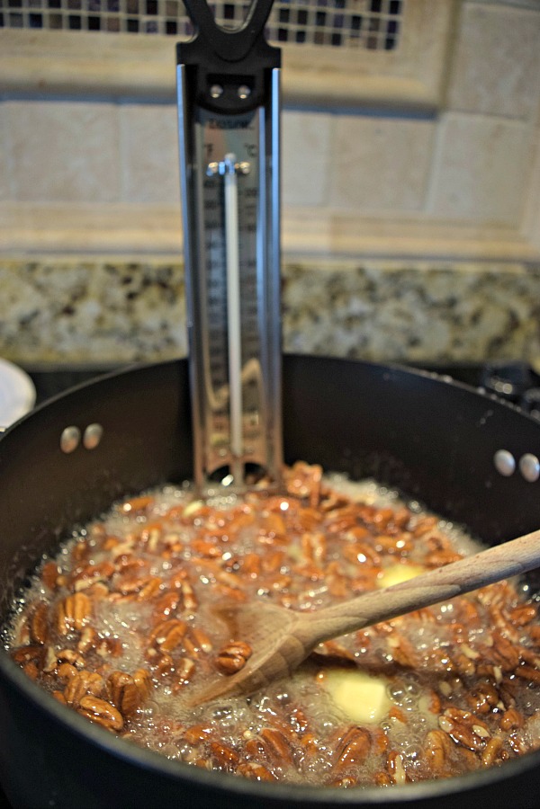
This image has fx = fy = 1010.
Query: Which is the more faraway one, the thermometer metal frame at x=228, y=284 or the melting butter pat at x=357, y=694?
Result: the thermometer metal frame
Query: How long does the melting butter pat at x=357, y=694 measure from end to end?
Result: around 31 mm
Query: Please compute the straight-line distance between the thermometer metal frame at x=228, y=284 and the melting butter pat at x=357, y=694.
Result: around 190 mm
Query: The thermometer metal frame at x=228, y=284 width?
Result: around 41 mm
